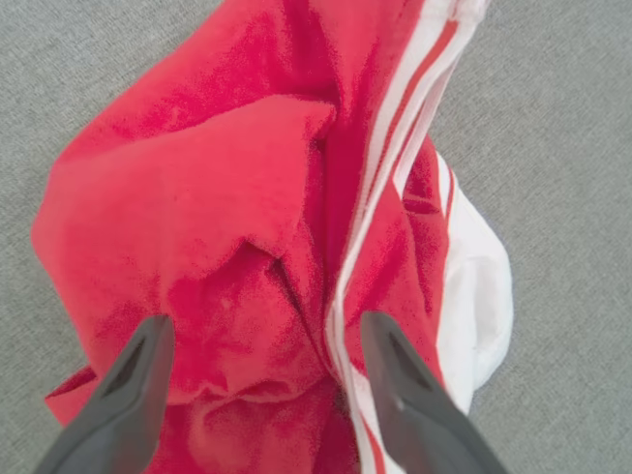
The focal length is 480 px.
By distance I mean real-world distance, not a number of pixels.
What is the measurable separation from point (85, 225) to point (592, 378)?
0.232 metres

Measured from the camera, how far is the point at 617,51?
26.6cm

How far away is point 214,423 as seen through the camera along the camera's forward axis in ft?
0.387

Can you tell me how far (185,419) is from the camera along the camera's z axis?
0.119m

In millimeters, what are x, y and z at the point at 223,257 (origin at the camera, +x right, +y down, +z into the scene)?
(-22, 5, 111)

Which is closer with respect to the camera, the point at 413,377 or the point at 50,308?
the point at 413,377

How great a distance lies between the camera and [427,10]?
0.374ft

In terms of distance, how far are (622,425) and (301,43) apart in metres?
0.233

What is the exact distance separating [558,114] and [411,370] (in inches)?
8.25

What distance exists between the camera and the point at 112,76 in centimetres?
19.2

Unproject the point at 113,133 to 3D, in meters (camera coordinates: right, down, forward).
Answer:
(-0.065, -0.033, 0.149)

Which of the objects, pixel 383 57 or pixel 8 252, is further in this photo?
pixel 8 252

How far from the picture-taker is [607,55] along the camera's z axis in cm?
26.3

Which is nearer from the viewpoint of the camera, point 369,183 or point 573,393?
point 369,183

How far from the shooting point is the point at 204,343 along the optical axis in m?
0.114

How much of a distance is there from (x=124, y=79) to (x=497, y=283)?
0.561ft

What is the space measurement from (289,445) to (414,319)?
4.7 centimetres

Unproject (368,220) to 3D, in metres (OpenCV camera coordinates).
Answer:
(0.013, -0.004, 0.120)

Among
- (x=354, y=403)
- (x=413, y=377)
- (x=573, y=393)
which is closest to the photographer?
(x=413, y=377)

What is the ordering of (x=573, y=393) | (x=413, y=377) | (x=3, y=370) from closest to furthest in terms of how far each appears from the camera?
(x=413, y=377)
(x=3, y=370)
(x=573, y=393)

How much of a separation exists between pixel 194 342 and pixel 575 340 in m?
0.193

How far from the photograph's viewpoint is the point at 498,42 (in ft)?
0.800

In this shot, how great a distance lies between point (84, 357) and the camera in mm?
170
